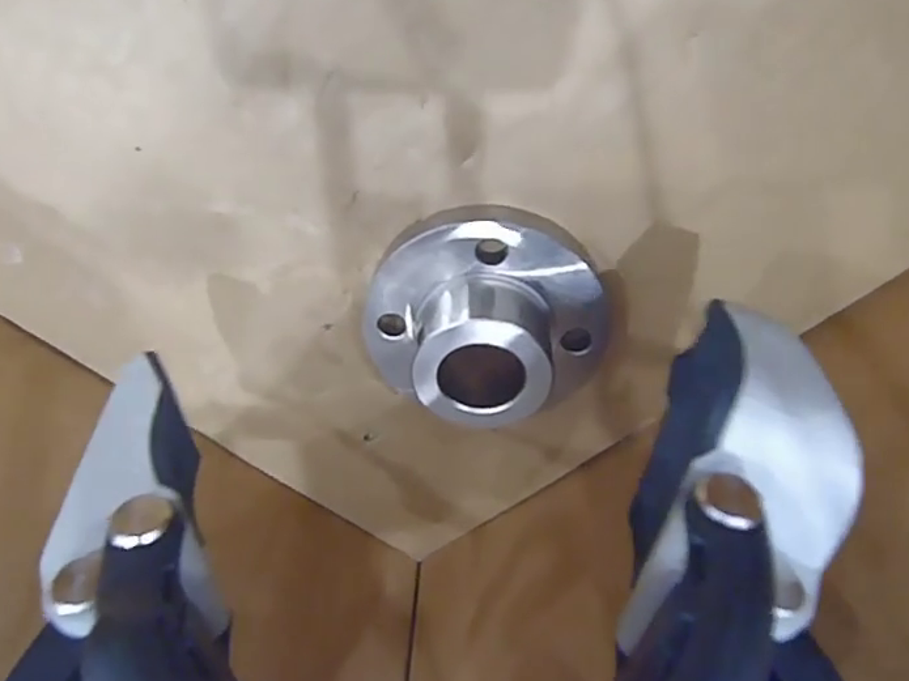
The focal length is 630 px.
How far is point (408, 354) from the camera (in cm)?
14.5
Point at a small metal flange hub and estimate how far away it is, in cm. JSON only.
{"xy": [483, 322], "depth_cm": 12.3}
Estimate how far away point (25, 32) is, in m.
0.117
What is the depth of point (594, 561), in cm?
15.5
